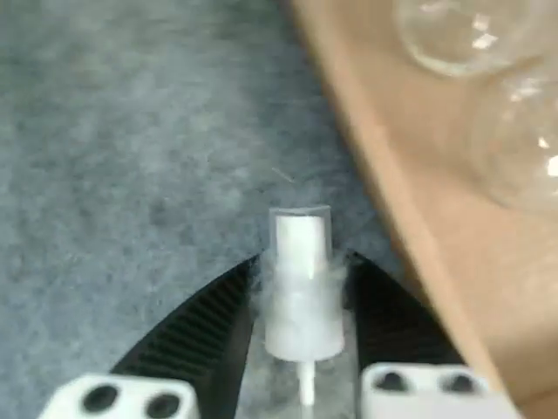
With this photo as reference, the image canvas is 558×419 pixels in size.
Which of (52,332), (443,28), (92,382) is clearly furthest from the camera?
(52,332)

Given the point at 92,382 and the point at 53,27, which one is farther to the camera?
the point at 53,27

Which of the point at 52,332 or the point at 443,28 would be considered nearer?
the point at 443,28

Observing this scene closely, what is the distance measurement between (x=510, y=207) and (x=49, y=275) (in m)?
0.14

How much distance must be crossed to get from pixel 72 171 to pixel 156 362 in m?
0.07

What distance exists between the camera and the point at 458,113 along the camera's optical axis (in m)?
0.10

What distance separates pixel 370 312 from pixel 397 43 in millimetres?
69

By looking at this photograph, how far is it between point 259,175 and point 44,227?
6.9 cm

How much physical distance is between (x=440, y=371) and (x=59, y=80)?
123 mm

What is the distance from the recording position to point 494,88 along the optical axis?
10.1 cm

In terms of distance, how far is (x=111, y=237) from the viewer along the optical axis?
120 mm

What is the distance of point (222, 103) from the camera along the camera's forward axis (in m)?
0.11

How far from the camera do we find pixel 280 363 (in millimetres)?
120

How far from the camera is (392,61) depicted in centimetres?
10.2

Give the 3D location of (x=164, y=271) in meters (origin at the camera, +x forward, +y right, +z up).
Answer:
(0.120, -0.035, -0.019)

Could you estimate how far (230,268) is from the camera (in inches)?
4.66

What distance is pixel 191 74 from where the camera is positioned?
0.11 metres

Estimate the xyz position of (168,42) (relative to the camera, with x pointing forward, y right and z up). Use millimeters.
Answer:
(109, -30, 46)

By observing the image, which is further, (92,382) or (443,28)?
(443,28)

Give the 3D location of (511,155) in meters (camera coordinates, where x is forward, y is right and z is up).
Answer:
(0.103, 0.060, 0.014)

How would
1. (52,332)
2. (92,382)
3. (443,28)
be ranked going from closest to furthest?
(92,382) → (443,28) → (52,332)

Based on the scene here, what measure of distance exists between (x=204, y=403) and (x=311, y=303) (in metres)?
0.04

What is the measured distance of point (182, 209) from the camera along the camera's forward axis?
4.57 inches
